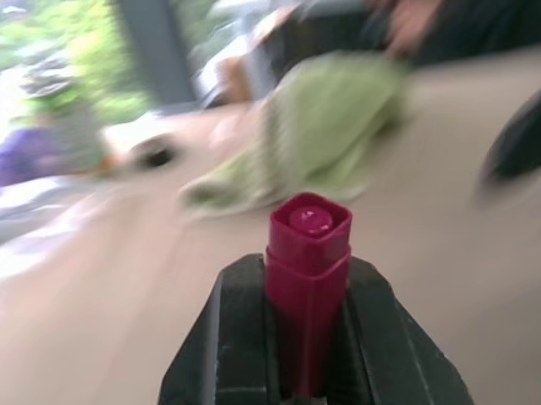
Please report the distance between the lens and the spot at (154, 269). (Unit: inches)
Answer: 15.8 inches
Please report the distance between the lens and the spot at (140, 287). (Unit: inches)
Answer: 15.2 inches
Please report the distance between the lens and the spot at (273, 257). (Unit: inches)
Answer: 2.8 inches
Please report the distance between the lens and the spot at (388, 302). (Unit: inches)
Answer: 2.9 inches
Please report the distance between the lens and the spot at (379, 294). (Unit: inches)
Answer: 3.0 inches
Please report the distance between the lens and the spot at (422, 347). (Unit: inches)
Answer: 2.6 inches
